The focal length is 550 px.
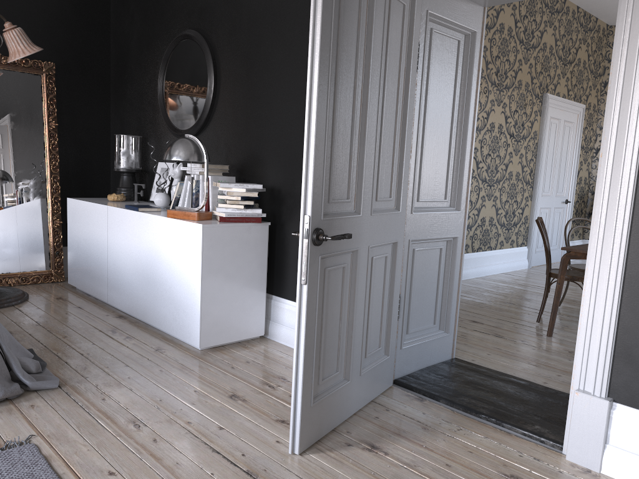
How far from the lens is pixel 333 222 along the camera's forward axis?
2496mm

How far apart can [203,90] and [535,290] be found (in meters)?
4.41

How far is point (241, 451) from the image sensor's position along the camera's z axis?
2497 mm

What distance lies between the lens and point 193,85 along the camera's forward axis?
15.5 ft

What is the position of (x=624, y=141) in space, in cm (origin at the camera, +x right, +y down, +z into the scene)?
(130, -46, 236)

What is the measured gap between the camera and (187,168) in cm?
425

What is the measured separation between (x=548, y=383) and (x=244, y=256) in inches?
85.8

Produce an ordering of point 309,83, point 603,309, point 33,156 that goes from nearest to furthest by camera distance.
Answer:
point 309,83 → point 603,309 → point 33,156

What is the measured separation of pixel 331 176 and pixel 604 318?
4.48ft

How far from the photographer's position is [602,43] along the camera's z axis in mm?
9059

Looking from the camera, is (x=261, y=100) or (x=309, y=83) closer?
(x=309, y=83)

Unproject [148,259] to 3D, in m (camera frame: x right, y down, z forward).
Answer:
(-1.29, 0.07, 4.17)

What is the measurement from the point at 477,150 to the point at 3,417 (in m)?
5.83

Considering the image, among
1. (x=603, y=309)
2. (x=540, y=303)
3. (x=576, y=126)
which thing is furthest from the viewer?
(x=576, y=126)

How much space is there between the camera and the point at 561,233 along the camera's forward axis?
8948 millimetres

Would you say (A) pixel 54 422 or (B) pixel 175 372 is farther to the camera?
(B) pixel 175 372

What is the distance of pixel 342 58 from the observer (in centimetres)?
243

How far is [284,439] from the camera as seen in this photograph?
263 centimetres

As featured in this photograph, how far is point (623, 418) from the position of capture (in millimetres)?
2419

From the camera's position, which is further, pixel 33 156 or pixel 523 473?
pixel 33 156

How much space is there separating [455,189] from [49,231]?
4092 mm

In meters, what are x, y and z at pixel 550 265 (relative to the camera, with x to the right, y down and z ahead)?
(2.16, 0.14, 5.19)

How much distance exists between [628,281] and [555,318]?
2.34 meters
